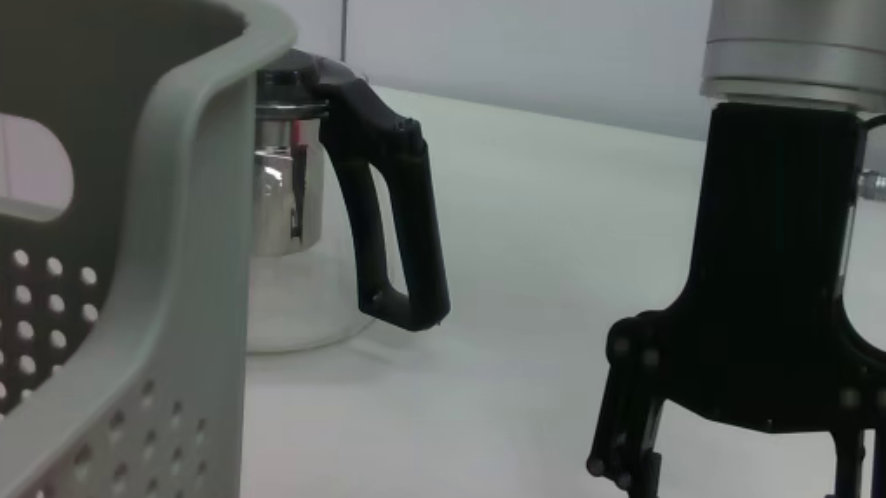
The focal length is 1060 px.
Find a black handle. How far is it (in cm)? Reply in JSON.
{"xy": [362, 136], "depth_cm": 42.1}
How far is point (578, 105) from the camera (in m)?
0.83
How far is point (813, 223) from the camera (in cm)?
27.9
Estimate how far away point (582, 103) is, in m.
0.83
